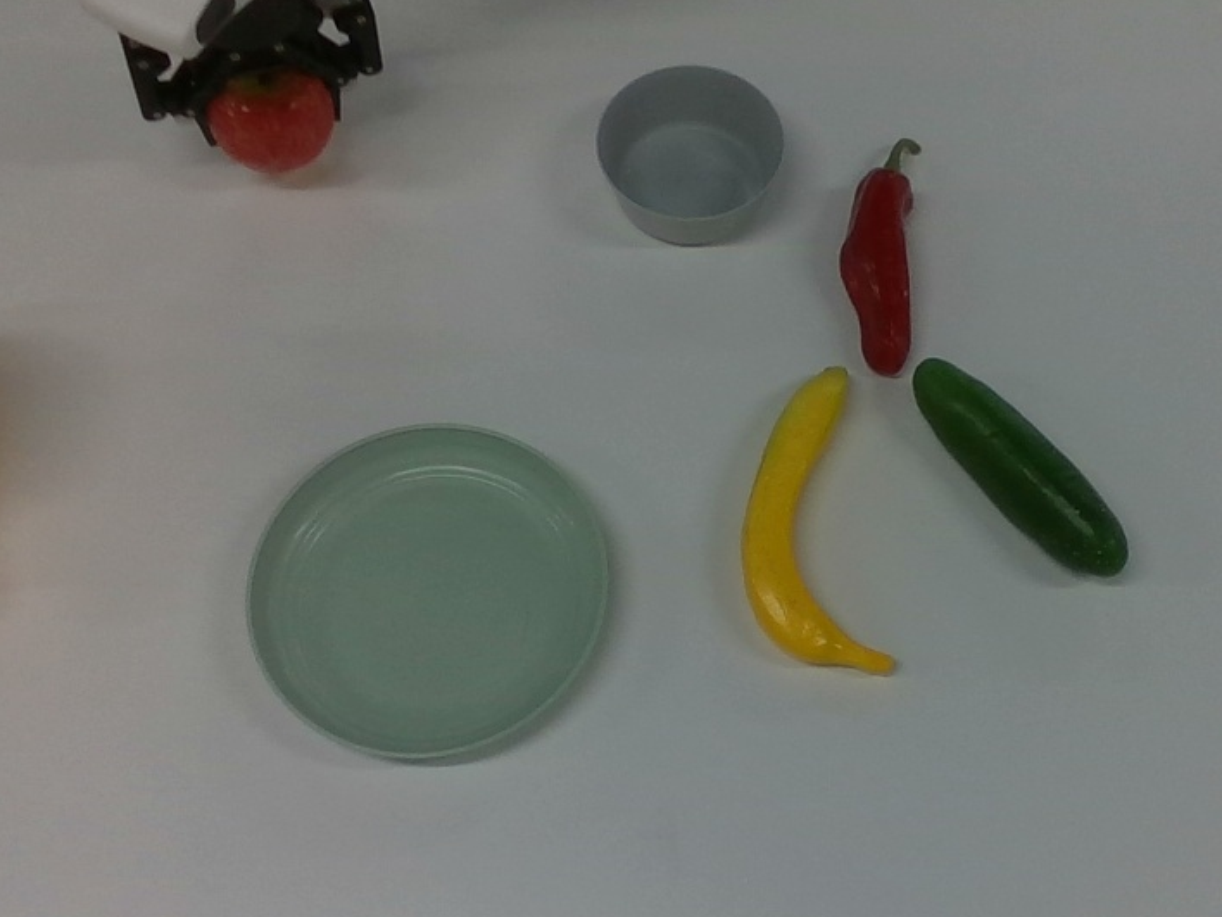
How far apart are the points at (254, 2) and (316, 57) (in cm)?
9.6
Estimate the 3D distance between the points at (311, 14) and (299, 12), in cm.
3.1
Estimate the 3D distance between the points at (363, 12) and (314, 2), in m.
0.028
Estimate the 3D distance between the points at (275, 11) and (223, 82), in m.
0.086
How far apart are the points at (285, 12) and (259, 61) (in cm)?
7.1
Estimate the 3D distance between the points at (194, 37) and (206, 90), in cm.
13.7
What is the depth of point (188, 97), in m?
0.920
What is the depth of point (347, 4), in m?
0.902
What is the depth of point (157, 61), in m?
0.883
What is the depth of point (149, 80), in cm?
88.7
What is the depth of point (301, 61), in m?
0.913
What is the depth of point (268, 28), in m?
0.848
